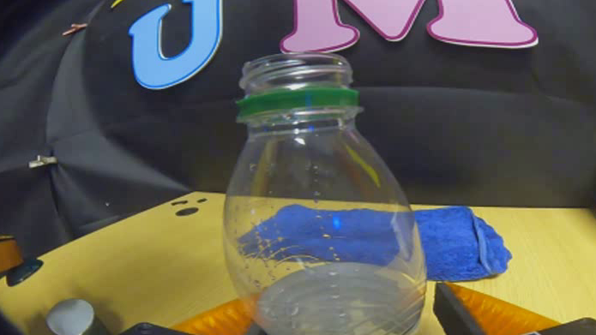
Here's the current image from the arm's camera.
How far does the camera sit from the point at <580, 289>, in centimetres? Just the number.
13.1
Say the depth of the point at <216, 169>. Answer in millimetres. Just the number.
567
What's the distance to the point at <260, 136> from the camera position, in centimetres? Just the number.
9.3
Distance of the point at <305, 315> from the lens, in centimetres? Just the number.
8.4
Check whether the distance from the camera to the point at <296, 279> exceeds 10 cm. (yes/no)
No
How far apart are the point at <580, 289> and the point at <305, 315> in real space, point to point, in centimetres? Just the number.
28.8
